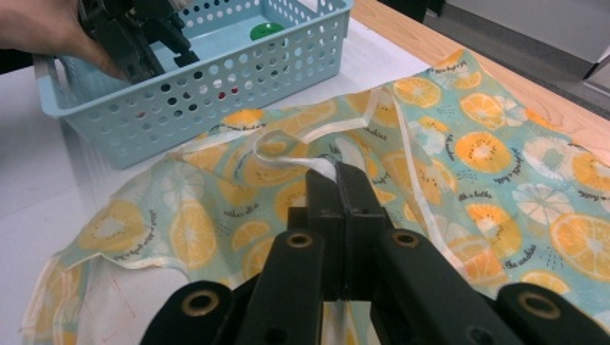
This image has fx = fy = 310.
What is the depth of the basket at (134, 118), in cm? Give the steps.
Real size ≈ 26.6 cm
Opposite edges: (64, 118), (348, 15)
Size in pixels = √((348 - 64)² + (118 - 15)²) = 302 px
Depth = focal length · real size / size in pixels = 310 · 26.6 / 302 = 27.3 cm
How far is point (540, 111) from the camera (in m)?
0.346
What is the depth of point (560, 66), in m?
1.323
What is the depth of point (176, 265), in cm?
23.2
